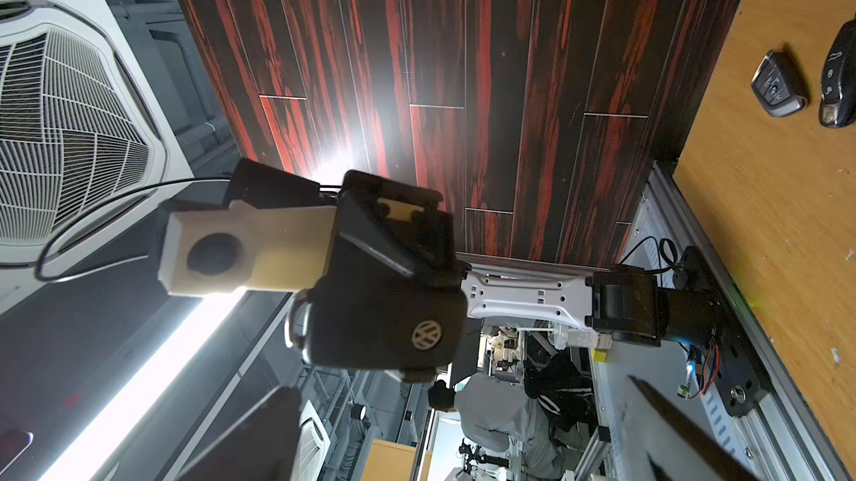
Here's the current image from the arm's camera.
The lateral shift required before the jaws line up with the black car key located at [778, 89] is 12.8in right.
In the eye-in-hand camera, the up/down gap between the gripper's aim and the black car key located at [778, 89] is 1.4in up.
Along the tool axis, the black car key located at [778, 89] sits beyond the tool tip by 11.6in.
